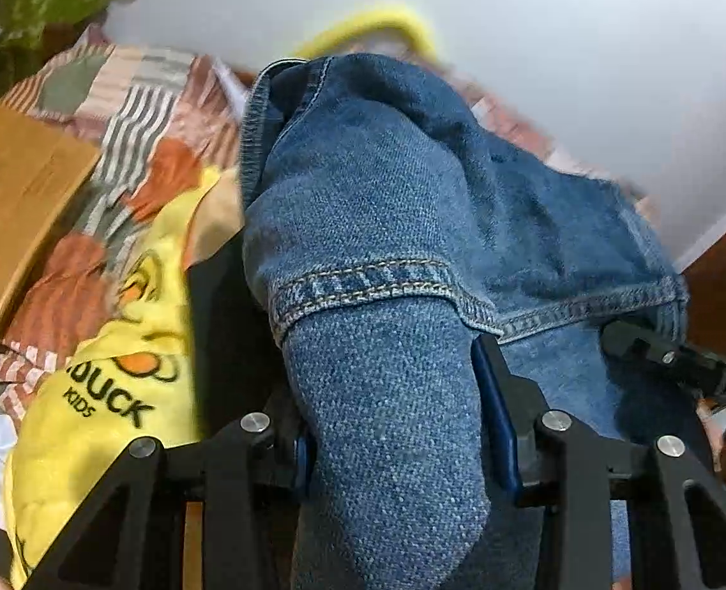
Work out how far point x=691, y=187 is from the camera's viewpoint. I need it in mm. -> Point x=691, y=187 sits about 1388 mm away.
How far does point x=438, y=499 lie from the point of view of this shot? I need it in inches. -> It's roughly 3 in from the lens.
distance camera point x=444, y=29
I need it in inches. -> 39 in or so.
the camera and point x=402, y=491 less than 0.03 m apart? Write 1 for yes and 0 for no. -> 0
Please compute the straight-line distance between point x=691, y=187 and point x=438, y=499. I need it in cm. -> Somewhere around 215 cm.
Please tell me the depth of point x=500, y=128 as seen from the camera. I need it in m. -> Approximately 0.54 m.
